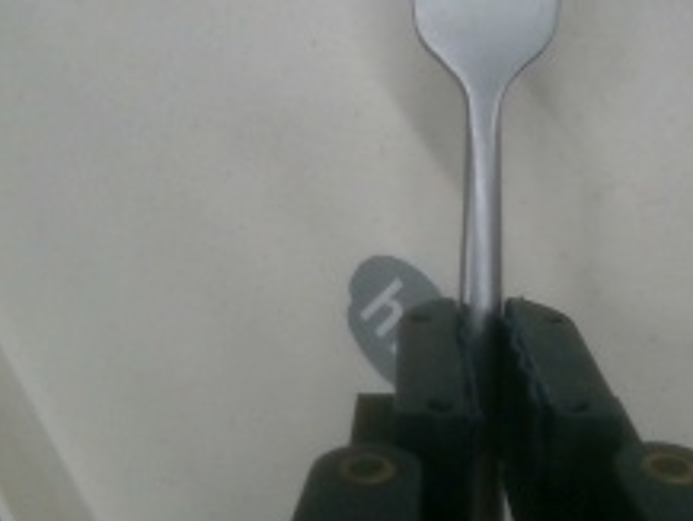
The distance between the camera and the spot at (359, 327) comes out to 5.3 inches.
distance from the spot at (71, 132) to the fork at (483, 116) is roughly 4.0 inches
The fork at (483, 116) lies at roughly 3.7 inches from the camera.
The distance between the camera and the spot at (413, 292) comes out to 5.2 inches.
